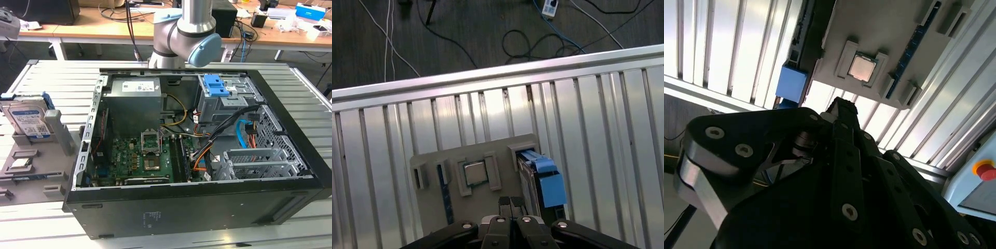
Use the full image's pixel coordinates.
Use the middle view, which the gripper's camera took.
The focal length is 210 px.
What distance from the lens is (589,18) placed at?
120.6cm

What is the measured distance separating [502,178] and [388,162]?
7.42 inches

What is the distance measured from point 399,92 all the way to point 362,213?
0.210 meters

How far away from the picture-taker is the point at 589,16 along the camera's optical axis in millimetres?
1208

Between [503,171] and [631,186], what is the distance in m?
0.217

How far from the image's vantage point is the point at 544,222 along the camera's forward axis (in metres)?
0.183

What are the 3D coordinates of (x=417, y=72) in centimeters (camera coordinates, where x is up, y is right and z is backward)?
(31.5, -46.2, -118.4)

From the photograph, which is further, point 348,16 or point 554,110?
point 348,16

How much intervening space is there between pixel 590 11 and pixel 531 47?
1.388 ft

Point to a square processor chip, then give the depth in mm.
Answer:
(475, 173), 320 mm

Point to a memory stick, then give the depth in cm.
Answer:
[443, 192], 30.7 cm

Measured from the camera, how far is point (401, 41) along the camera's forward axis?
3.899ft

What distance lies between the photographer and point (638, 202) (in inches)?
13.49

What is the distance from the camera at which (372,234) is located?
1.094ft

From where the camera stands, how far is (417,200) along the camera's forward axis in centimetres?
32.8

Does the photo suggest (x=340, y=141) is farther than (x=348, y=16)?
No

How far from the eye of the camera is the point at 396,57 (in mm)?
1187

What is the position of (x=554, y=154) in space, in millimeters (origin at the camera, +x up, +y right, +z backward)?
(-45, 95, -341)

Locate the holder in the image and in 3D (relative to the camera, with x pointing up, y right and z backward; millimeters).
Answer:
(430, 218), at (-146, -105, -327)
